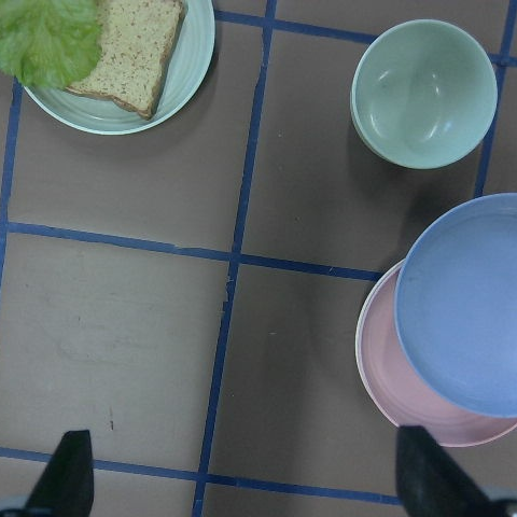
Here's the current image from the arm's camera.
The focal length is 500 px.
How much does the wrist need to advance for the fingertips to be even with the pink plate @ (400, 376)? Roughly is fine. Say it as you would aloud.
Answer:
Fourteen inches.
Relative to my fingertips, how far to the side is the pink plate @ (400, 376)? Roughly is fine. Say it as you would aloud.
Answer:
Right: eight inches.
